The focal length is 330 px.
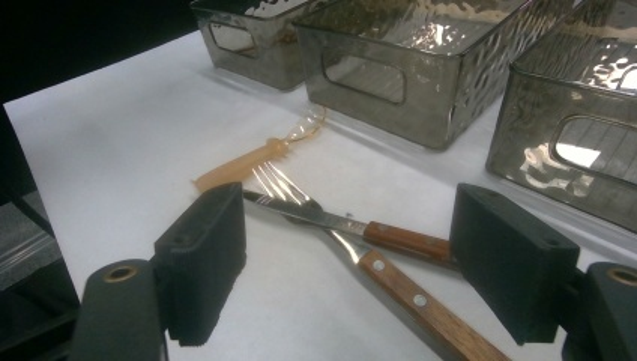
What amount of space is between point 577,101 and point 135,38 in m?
0.783

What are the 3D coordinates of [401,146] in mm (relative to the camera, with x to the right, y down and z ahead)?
(67, -27, 261)

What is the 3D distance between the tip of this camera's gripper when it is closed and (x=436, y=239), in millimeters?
96

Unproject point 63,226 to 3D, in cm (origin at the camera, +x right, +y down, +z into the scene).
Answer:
(-19.5, 3.5, 24.9)

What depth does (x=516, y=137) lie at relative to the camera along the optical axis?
0.642 ft

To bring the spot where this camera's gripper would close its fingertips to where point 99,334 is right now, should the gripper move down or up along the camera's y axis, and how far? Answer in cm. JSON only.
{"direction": "down", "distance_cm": 1.7}

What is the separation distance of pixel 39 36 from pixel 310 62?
66.7 cm

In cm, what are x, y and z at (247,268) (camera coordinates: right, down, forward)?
(-4.3, 5.4, 20.0)

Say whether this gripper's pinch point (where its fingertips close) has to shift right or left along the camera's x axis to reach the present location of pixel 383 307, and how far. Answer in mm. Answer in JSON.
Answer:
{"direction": "right", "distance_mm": 26}

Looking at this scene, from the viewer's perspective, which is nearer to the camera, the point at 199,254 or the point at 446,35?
the point at 199,254

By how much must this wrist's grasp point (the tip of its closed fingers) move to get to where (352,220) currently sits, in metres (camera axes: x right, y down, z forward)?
(0.013, 0.019, 0.094)

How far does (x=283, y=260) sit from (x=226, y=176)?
0.089m

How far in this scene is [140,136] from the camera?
0.327m

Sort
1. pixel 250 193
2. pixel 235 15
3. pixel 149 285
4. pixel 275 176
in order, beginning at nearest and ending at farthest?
pixel 149 285 < pixel 250 193 < pixel 275 176 < pixel 235 15

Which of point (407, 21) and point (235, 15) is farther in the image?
point (407, 21)

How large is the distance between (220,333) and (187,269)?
0.128 m

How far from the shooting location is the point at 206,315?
0.071m

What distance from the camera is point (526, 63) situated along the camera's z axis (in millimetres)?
188

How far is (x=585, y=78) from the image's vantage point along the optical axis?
296 mm

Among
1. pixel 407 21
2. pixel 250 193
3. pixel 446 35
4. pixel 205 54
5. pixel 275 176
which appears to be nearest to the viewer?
pixel 250 193

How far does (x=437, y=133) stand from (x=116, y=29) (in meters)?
0.721

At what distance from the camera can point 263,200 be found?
0.749 ft

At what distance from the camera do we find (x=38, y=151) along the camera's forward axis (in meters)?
0.332

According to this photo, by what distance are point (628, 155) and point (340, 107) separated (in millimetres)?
200

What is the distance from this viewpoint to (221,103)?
35.3 centimetres

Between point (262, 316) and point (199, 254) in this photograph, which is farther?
point (262, 316)

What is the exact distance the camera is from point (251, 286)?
0.626ft
